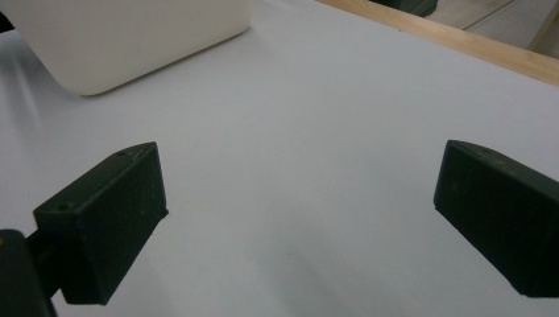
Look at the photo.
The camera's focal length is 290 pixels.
Query: Depth of point 450,304 from the viewer, in inches? No need to be exact. Tell me briefly.
Result: Roughly 6 in.
Query: For the log: distance between point 286,54 and point 450,304, in inches? No need to be exact. Tell me briefly.
Result: Looks like 11 in.
Query: Point 305,106 is how far from the camera, in inches? No need to be exact. Tell me briefly.
Result: Point 305,106 sits about 11 in away.
Query: What's the depth of point 286,54 in this frame, in inches? No need to be exact. Tell me briefly.
Result: 14 in from the camera.
Query: Point 402,127 closer than point 90,256?
Result: No.
Query: What's the range from the camera to point 317,188, in inches? No need to be exact. Tell me briefly.
Result: About 8 in from the camera.
